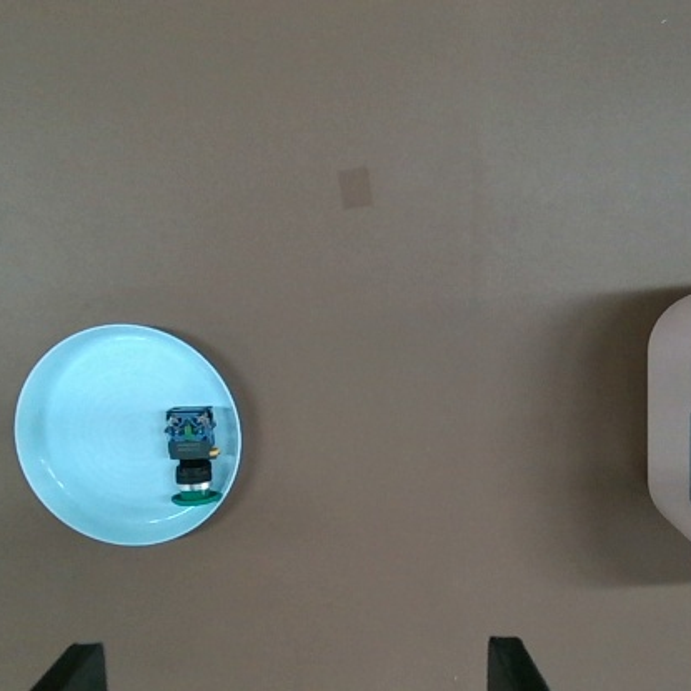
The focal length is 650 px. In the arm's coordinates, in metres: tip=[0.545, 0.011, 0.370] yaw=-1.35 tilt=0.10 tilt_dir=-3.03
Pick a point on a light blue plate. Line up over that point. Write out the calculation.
Light blue plate: pixel (77, 452)
Going straight down, the gripper lands at: (333, 398)
Gap right in the image: about -0.215 m
Gap up in the image: about -0.041 m
Image right, in the arm's axes = (cos(yaw), sin(yaw)) = (cos(-1.35), sin(-1.35)) = (0.219, -0.976)
Image up, in the arm's axes = (-sin(yaw), cos(yaw)) = (0.976, 0.219)
Move = gap right * image right + gap up * image up = -0.215 * (0.219, -0.976) + (-0.041) * (0.976, 0.219) = (-0.087, 0.201) m
Goal = tip + move = (0.545, 0.011) + (-0.087, 0.201) = (0.458, 0.212) m
Distance to move = sqrt((-0.087)^2 + 0.201^2) = 0.219 m
Already lined up (within 0.02 m)? 0.219 >= 0.02, so no
